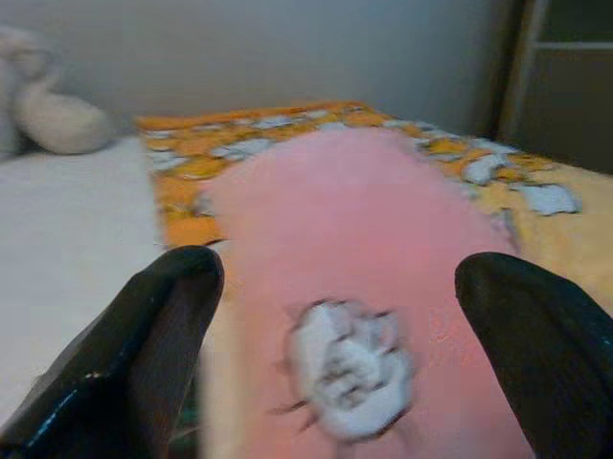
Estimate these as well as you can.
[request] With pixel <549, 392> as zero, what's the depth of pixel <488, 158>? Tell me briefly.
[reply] by 0.743 metres
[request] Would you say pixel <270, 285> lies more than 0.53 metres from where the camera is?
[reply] No
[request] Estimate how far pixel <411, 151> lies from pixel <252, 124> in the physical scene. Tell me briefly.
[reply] Straight line: 0.896 metres.
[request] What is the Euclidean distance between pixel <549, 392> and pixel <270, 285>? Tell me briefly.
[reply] Looks like 0.216 metres.
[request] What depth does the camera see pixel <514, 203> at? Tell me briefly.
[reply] The depth is 0.619 metres.
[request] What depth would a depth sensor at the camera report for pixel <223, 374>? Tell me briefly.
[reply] Looks like 0.352 metres.
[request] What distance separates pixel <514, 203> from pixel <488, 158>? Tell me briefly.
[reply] I get 0.225 metres.
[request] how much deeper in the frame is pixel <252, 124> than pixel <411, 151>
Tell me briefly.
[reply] Something like 0.815 metres.
